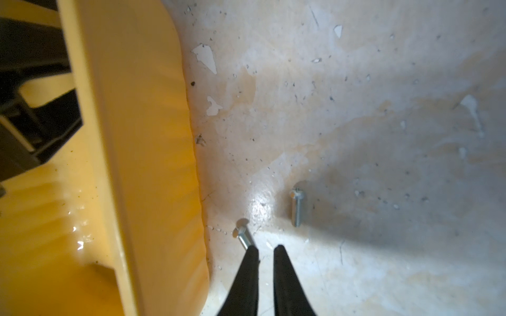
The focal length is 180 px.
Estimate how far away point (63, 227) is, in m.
0.160
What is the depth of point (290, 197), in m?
0.112
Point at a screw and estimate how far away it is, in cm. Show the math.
Location: (297, 194)
Edge pixels: (297, 188), (297, 227)
Size in the image = 227 - 188 = 39 px
Physical size ~ 2.4 cm
Distance from the camera = focal length * physical size / size in the image = 180 * 2.4 / 39 = 11.1 cm
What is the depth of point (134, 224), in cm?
6.8
